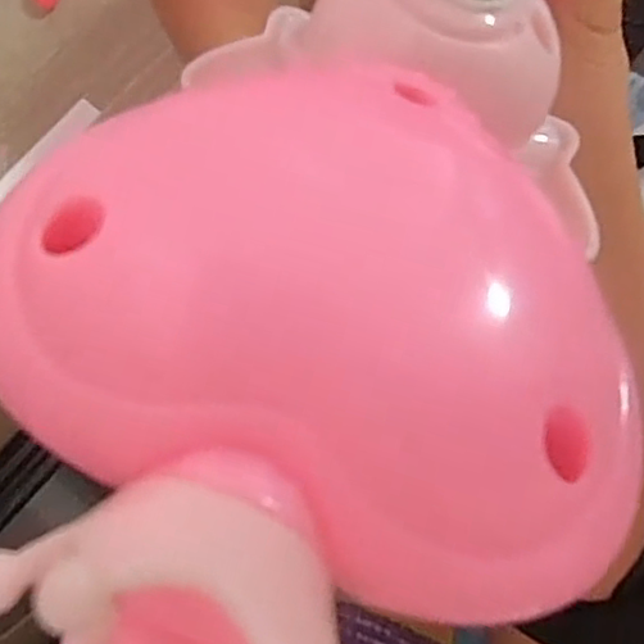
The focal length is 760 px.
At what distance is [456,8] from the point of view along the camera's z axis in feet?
0.227

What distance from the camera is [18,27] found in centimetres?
25.8

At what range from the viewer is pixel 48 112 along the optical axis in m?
0.252

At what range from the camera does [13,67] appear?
0.256 metres

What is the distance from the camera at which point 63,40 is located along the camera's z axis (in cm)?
25.7

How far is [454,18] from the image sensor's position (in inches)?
2.72
